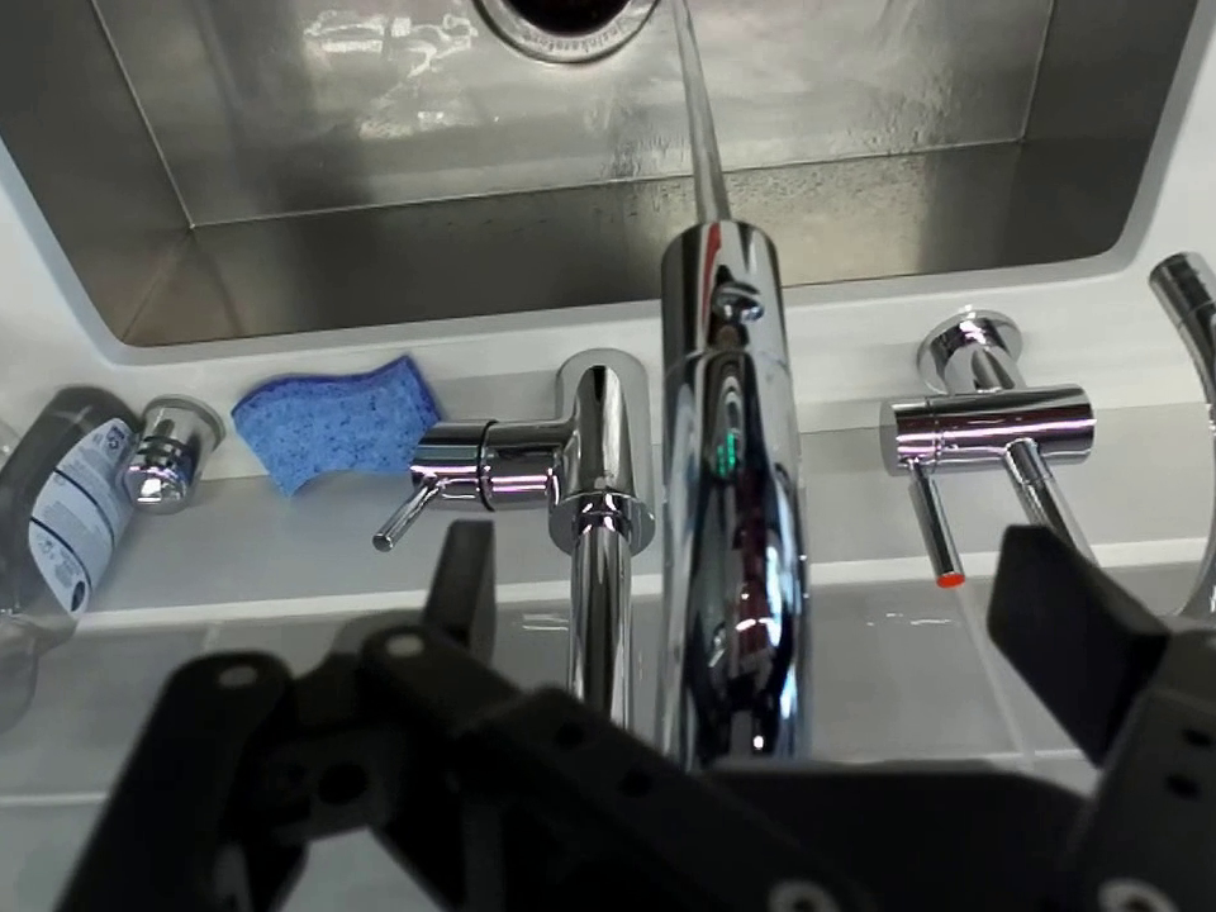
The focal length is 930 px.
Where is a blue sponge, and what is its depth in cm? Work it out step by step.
Location: (321, 426)
Endpoints: (248, 443), (435, 406)
Size in pixels = sqrt((435 - 248)^2 + (443 - 406)^2) = 191 px
Real size ≈ 11.1 cm
Depth = focal length * real size / size in pixels = 930 * 11.1 / 191 = 54.0 cm
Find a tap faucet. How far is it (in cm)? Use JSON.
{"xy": [563, 464], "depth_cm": 47.2}
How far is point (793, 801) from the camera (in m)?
0.091
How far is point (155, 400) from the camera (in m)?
0.542
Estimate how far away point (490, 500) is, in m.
0.487
